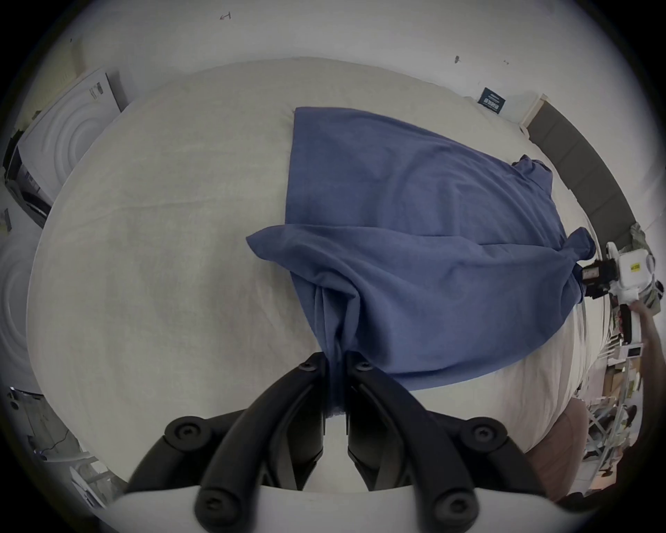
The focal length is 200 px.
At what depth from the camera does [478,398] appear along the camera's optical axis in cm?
12.8

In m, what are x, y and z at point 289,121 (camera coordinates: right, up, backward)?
(-0.059, 0.196, -0.216)

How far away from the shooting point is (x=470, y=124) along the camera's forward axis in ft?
1.141

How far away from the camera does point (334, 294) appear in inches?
5.64

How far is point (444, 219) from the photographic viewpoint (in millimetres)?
191

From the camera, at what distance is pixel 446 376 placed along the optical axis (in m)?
0.137

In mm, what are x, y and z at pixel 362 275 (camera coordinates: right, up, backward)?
(22, -7, -151)

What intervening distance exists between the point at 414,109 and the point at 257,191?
0.373 meters

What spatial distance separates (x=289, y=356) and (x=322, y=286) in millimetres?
56

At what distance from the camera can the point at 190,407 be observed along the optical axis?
0.321ft

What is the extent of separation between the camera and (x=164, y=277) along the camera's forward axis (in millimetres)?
128

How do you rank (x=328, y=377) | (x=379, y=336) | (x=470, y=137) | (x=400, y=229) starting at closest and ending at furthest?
(x=328, y=377)
(x=379, y=336)
(x=400, y=229)
(x=470, y=137)

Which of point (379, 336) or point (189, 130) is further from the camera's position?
point (189, 130)

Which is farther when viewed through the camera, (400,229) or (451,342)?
(400,229)

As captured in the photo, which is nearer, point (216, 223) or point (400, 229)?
point (216, 223)

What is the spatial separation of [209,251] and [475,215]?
29.2 cm

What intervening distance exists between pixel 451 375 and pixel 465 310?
6.2cm

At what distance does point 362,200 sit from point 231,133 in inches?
7.71

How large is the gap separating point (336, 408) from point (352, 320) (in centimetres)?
6.4

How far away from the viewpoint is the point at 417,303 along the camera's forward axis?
0.151 meters

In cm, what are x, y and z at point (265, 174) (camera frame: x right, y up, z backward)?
(-6.8, 9.3, -17.7)

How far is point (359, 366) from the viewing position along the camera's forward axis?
86 mm

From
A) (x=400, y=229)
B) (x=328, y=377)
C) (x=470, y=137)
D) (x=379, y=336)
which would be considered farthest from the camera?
(x=470, y=137)
